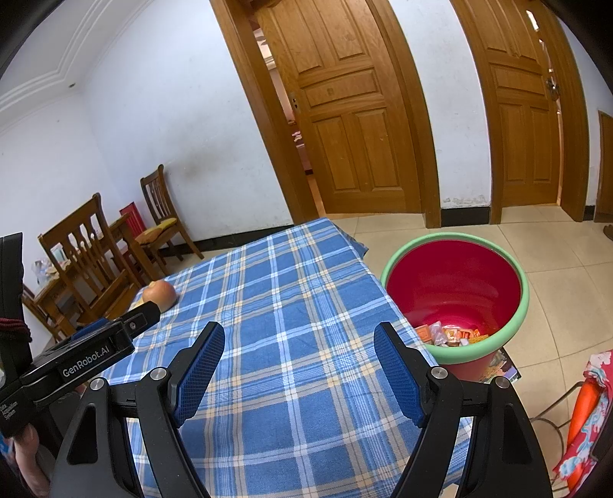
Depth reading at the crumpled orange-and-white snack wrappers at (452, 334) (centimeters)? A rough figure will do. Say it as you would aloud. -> forty-four centimetres
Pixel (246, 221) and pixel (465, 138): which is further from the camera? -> pixel (246, 221)
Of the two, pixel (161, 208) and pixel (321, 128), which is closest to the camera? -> pixel (321, 128)
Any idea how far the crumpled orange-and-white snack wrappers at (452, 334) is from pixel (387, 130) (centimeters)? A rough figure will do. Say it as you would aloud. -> one hundred thirty-one centimetres
